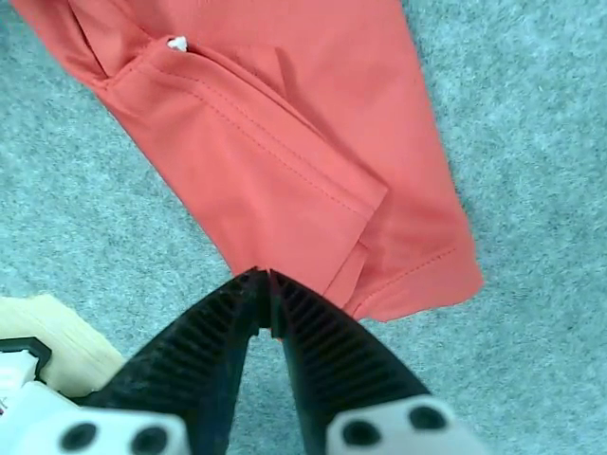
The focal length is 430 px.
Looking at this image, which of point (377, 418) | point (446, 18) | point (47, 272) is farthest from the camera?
point (47, 272)

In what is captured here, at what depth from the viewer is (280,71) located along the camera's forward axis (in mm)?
181

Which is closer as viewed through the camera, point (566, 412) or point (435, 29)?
point (435, 29)

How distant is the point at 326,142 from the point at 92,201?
0.118 meters

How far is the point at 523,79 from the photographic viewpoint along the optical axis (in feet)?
0.604

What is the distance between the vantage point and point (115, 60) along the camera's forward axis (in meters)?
0.178

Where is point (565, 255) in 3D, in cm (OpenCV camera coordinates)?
(13.7, 1.7, 22.1)

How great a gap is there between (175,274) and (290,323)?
0.138m

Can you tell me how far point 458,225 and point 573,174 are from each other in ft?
0.186

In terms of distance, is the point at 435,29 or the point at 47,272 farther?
the point at 47,272

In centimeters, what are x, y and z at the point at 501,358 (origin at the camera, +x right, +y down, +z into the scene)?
(11.9, 7.9, 25.3)

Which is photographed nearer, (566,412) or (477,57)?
(477,57)

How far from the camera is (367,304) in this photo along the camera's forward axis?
0.224 m

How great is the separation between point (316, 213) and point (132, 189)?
0.296ft

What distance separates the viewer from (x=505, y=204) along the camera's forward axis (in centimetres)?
20.9

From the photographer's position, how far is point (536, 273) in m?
0.226

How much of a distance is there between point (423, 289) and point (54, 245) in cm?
19.2

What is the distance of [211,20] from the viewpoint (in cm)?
17.5

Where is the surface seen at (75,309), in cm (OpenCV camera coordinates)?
(-12.4, 4.8, 24.1)

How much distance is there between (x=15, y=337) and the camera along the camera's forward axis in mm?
250

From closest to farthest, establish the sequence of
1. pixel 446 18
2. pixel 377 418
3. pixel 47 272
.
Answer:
pixel 377 418 < pixel 446 18 < pixel 47 272

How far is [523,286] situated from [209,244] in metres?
0.168

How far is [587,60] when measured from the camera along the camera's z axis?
18.0 centimetres
